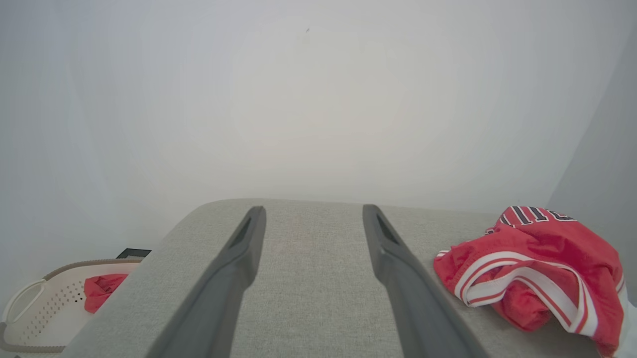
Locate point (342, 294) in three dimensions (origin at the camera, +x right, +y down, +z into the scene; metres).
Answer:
(0.028, 0.146, 0.287)

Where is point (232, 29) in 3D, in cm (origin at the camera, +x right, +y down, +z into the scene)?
(-18.4, -30.4, 51.5)

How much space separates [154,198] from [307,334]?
68.0 cm

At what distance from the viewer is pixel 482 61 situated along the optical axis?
1.814 ft

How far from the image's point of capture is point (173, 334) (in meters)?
0.053

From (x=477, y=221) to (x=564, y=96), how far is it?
0.455 metres

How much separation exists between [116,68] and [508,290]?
0.817 metres

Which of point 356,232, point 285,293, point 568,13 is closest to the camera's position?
point 285,293

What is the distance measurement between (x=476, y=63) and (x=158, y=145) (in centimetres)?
81.4

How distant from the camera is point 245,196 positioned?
2.302 feet

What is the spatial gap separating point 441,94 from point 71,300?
1.058 meters

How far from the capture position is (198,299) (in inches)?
2.39

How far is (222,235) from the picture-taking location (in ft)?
1.297

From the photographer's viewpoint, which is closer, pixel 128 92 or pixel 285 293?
pixel 285 293

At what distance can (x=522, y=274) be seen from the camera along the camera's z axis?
0.246m

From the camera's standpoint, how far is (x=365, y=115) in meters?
0.600

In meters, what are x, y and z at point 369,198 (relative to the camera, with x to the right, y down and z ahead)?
(0.146, 0.080, 0.698)

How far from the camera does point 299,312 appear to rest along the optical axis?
0.265m

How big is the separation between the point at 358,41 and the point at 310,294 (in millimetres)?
504

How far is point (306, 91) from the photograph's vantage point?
573 mm

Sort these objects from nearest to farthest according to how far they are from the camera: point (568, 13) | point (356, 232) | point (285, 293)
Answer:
point (285, 293), point (356, 232), point (568, 13)

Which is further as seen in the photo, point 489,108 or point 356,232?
point 489,108
